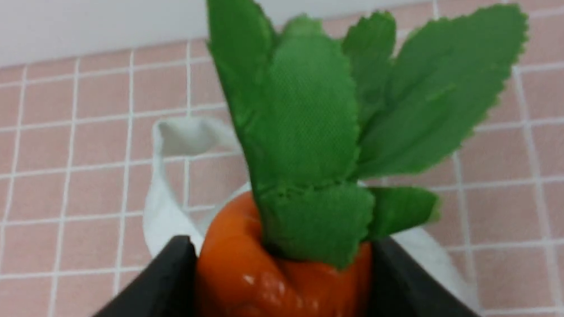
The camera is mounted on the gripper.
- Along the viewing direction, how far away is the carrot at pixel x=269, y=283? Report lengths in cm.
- 8.6 cm.
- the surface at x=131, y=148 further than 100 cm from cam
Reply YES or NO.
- NO.
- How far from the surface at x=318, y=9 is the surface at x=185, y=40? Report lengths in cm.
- 11.0 cm.
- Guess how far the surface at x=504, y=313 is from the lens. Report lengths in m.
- 0.311 m.
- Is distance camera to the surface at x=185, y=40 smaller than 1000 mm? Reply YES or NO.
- YES.
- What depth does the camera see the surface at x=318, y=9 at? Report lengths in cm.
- 39.0 cm.
